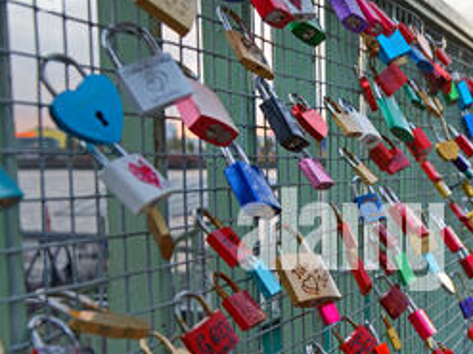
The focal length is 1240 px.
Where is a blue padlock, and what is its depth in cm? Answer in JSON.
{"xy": [85, 106], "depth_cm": 80.5}
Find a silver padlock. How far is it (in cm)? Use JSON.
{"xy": [148, 73], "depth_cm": 84.7}
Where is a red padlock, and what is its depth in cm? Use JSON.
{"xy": [207, 333], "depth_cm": 92.7}
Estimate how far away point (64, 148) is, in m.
0.862
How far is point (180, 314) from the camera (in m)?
1.000
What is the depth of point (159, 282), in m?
0.994
